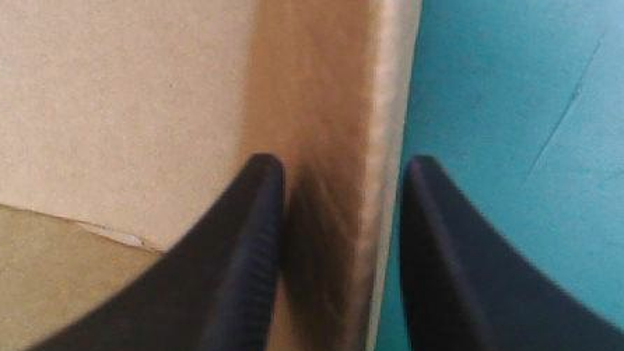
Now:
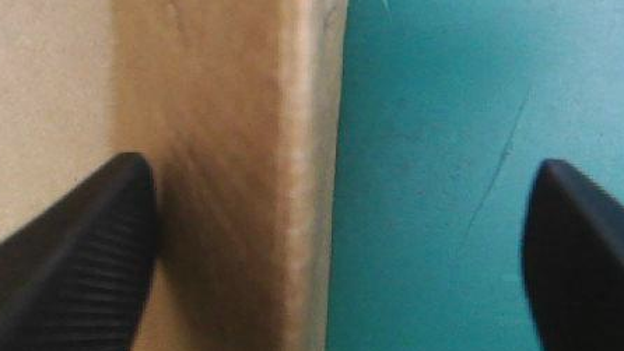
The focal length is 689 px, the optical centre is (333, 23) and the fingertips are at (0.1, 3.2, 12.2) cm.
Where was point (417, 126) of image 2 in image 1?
[492, 61]
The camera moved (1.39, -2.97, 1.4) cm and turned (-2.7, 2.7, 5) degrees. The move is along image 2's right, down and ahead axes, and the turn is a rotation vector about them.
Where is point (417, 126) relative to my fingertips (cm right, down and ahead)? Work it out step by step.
Same point in image 1: (492, 61)
Lens distortion: small
Without the rotation = (492, 61) rotated by (2.7, -2.7, -5) degrees = (459, 16)
Shift in y = 16 - 126 = -110 px
Pixels from centre = 16 - 23 = -7 px
Depth = (focal length × move down - pixels from centre × move ahead) / shift = (689 × (-2.97) - (-7) × 1.4) / (-110) = (-2046.33 - (-9.8)) / (-110) = -2036.53 / (-110) = 18.5 cm
Right of the camera = (x - centre x) × depth / focal length = (417 - 333) × 18.5 / 689 = 2.3 cm
Down from the camera = (y - centre y) × depth / focal length = (126 - 23) × 18.5 / 689 = 2.8 cm
Offset = (right, down, depth) - fingertips = (2.3, 2.8, 18.5) - (0.1, 3.2, 12.2) = (2.2, -0.4, 6.3) cm
Is that point where the fingertips would close? no
